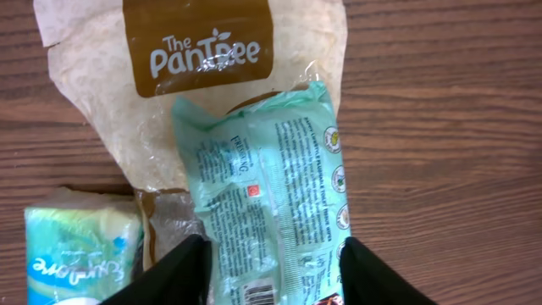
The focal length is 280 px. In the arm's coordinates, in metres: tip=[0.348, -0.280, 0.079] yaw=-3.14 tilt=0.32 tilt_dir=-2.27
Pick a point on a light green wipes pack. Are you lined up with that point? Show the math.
Light green wipes pack: at (262, 157)
Where the gripper would land: (254, 209)
Gap right in the picture ≈ 0.005 m
Gap up in the picture ≈ 0.024 m
Picture right, in the arm's axes = (cos(yaw), sin(yaw)) = (cos(-3.14), sin(-3.14)) = (-1.000, -0.002)
Picture up, in the arm's axes = (-sin(yaw), cos(yaw)) = (0.002, -1.000)
Move = gap right · picture right + gap up · picture up = 0.005 · (-1.000, -0.002) + 0.024 · (0.002, -1.000) = (-0.005, -0.024) m
Goal = tip + move = (0.348, -0.280) + (-0.005, -0.024) = (0.343, -0.304) m
Length of the move = √((-0.005)² + (-0.024)²) = 0.025 m
Lined up (within 0.02 m)? 0.025 ≥ 0.02, so no
